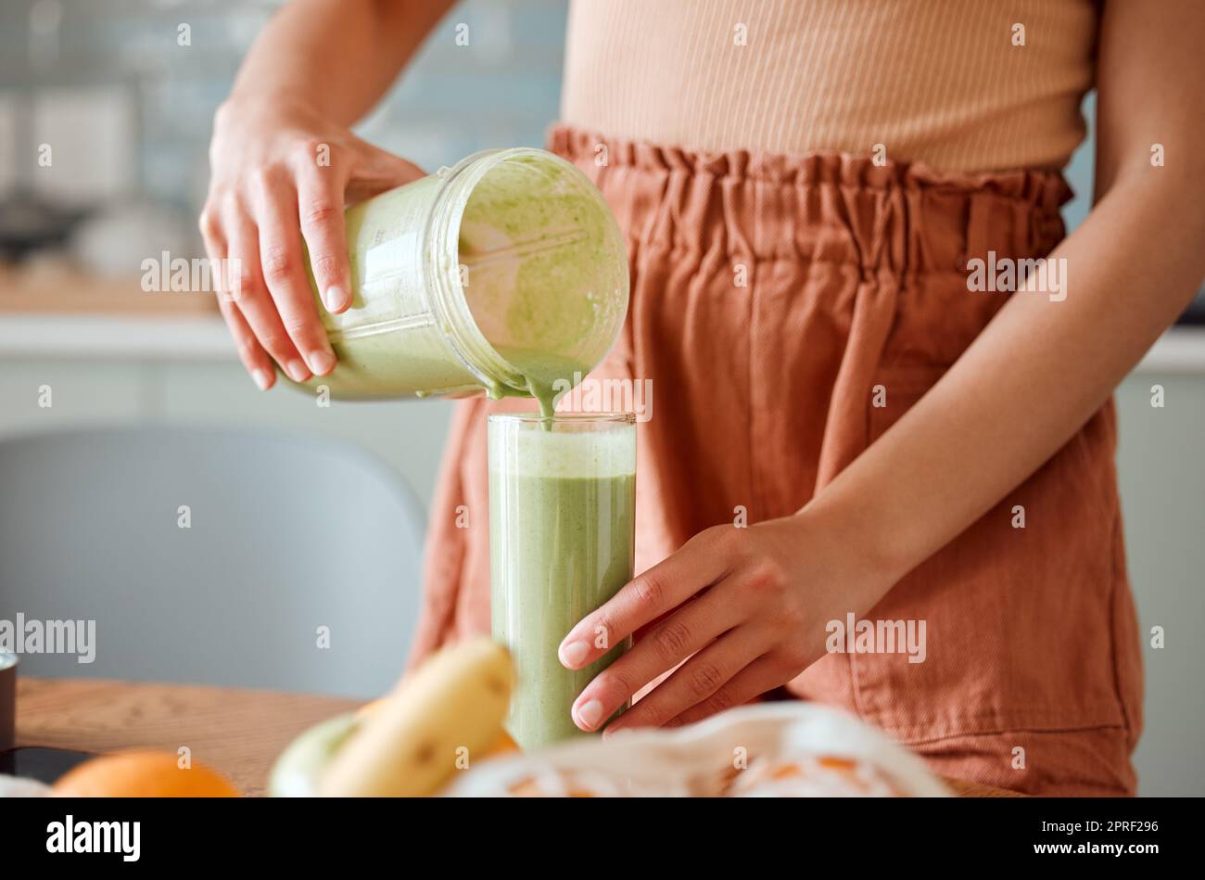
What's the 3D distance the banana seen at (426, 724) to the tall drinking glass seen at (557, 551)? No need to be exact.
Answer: 28 centimetres
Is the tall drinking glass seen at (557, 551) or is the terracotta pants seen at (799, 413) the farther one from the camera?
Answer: the terracotta pants
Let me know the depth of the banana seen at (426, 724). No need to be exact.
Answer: 64 centimetres
